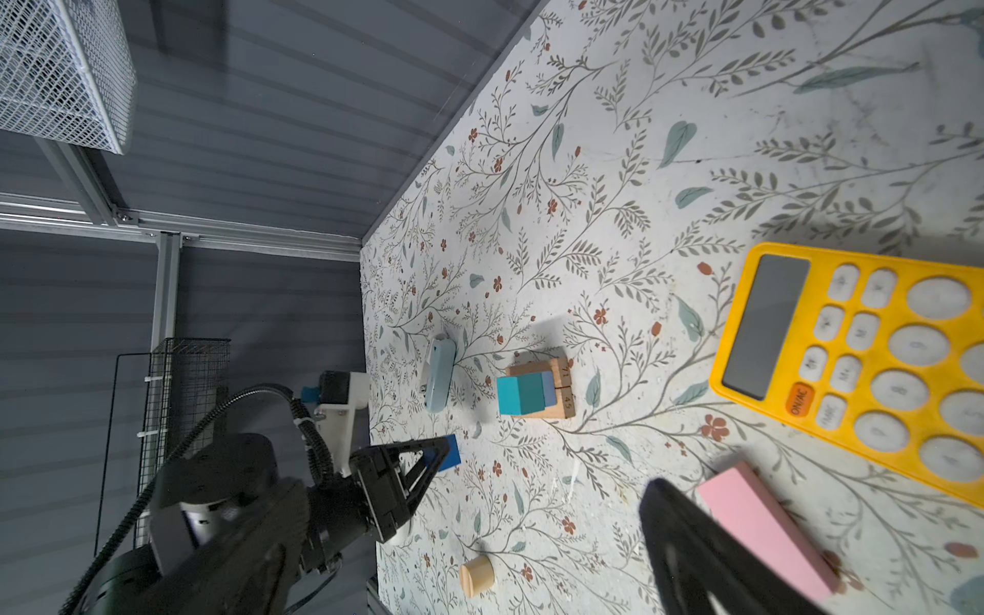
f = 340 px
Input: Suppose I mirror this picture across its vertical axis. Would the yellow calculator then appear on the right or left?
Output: Left.
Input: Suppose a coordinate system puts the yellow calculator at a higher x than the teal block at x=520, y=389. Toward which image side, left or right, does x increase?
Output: Right.
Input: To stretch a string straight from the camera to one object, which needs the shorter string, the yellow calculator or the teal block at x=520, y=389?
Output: The yellow calculator.
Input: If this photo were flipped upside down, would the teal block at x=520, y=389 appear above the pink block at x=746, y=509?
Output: No.
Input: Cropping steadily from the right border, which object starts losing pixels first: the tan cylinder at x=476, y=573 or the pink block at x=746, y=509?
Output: The pink block.
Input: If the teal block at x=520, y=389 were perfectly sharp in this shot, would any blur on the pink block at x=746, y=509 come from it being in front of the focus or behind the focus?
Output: In front of the focus.
